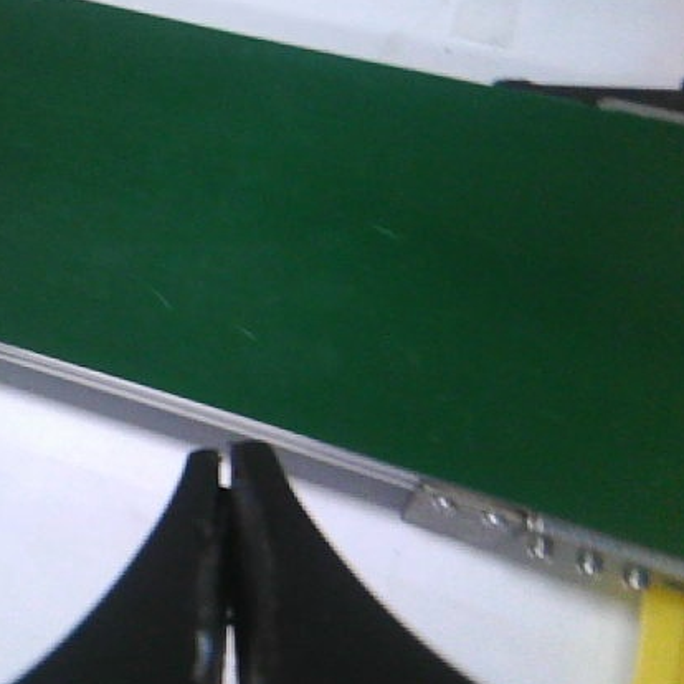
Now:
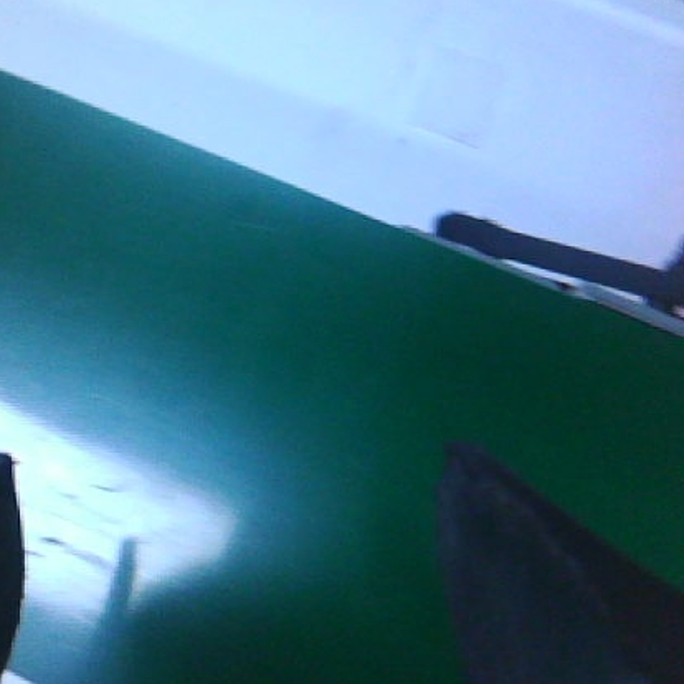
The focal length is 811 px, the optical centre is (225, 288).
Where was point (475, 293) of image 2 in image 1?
[525, 117]
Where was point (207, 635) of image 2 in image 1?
[365, 367]
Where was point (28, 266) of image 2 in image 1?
[190, 146]
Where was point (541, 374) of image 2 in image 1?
[584, 165]
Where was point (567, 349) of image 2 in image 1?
[601, 145]
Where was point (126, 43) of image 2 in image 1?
[214, 11]
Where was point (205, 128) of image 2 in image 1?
hidden
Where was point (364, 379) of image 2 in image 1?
[451, 186]
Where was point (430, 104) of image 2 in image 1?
[465, 20]
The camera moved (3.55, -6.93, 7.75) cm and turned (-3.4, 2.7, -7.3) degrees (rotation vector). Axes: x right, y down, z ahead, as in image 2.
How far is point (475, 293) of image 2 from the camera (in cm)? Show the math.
In image 1: (525, 117)
Lens distortion: small
Corrected for the turn = (525, 117) rotated by (3.4, -2.7, 7.3) degrees = (508, 107)
Disparity in y = 107 - 293 = -186 px
Pixels from centre = 107 - 288 = -181 px
Depth = (focal length * move down - pixels from centre * move ahead) / disparity = (811 * (-6.93) - (-181) * 7.75) / (-186) = (-5620.23 - (-1402.75)) / (-186) = -4217.48 / (-186) = 22.7 cm
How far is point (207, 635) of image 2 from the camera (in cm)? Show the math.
In image 1: (365, 367)
Lens distortion: small
Corrected for the turn = (365, 367) rotated by (3.4, -2.7, 7.3) degrees = (318, 333)
Disparity in y = 333 - 635 = -302 px
Pixels from centre = 333 - 288 = 45 px
Depth = (focal length * move down - pixels from centre * move ahead) / disparity = (811 * (-6.93) - 45 * 7.75) / (-302) = (-5620.23 - 348.75) / (-302) = -5968.98 / (-302) = 19.8 cm
